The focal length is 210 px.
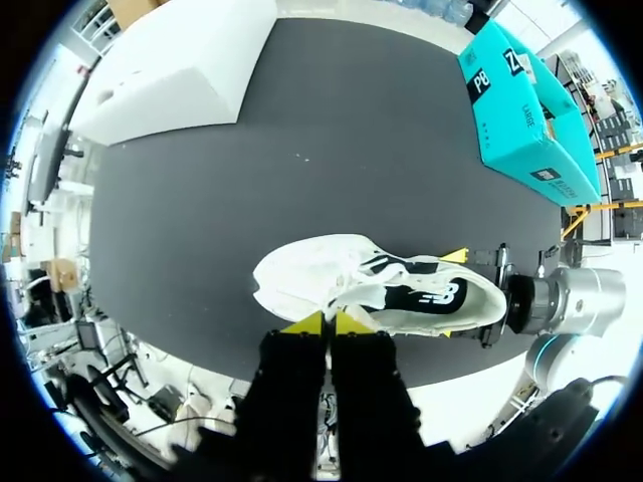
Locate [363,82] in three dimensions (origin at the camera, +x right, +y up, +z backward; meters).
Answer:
(0.060, 0.246, -0.270)

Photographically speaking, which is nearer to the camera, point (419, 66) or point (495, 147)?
point (495, 147)

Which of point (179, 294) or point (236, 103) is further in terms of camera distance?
point (179, 294)

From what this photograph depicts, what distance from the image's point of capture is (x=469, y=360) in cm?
28.8

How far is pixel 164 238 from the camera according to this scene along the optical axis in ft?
0.855

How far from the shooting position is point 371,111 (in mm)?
271

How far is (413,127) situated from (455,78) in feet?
0.660

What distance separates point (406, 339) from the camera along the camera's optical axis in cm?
27.9

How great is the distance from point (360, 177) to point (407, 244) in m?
0.112

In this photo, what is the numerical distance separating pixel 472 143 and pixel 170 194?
20.13 inches

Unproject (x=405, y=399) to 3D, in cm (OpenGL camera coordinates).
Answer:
(2.7, -5.6, -5.3)

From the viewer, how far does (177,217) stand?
261mm

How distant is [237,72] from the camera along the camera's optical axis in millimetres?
212

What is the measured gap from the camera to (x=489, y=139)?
0.249 metres

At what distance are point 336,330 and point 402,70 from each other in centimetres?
40.7

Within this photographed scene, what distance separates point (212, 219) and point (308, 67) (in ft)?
0.935

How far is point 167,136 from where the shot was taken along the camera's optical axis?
256mm

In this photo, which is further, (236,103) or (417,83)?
(417,83)

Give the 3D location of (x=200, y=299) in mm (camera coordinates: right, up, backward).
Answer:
(-186, -94, -265)

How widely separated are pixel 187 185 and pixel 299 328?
283mm

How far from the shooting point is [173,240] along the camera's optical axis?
261 millimetres
